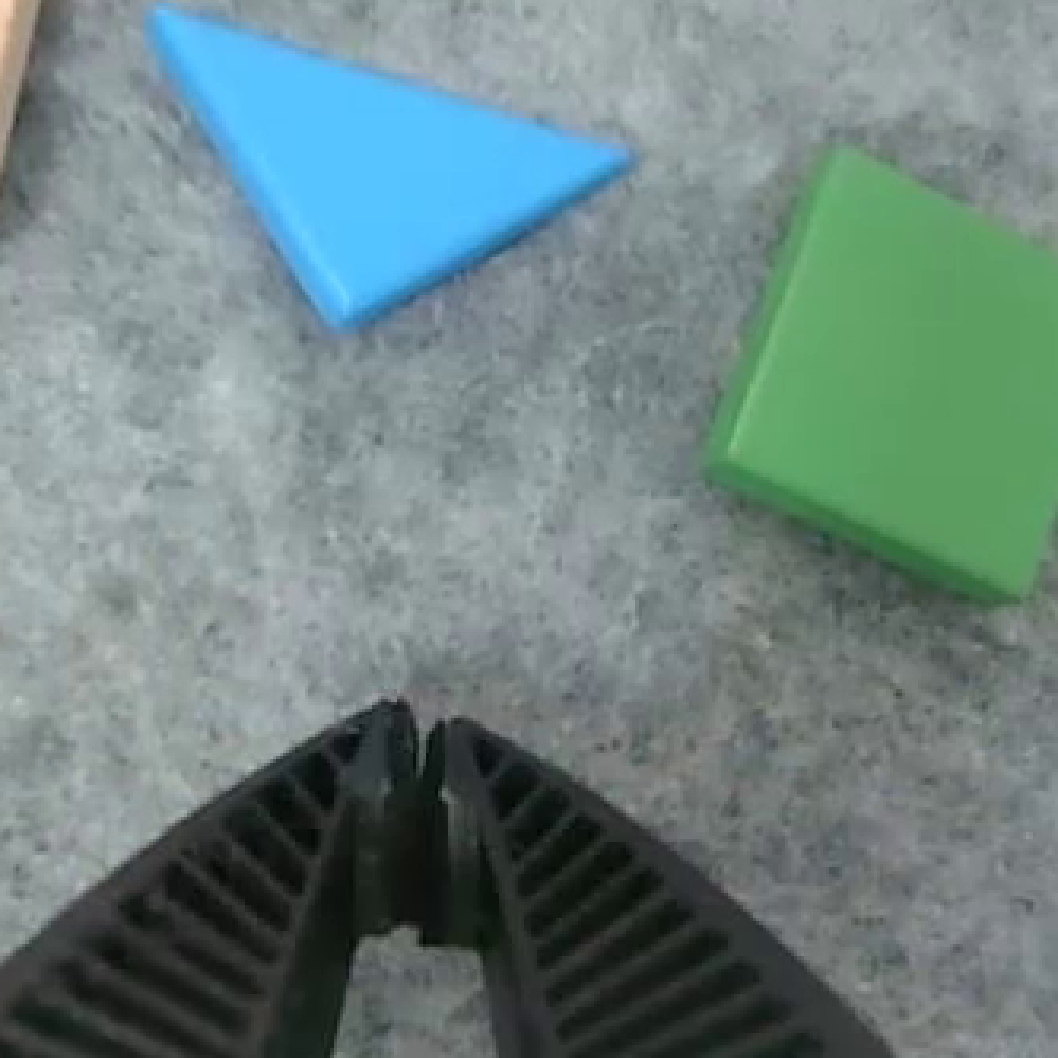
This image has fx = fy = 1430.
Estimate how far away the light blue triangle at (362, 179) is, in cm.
14.0
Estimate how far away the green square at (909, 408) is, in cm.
15.1
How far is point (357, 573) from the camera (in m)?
0.141
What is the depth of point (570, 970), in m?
0.096
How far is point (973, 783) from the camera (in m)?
0.151
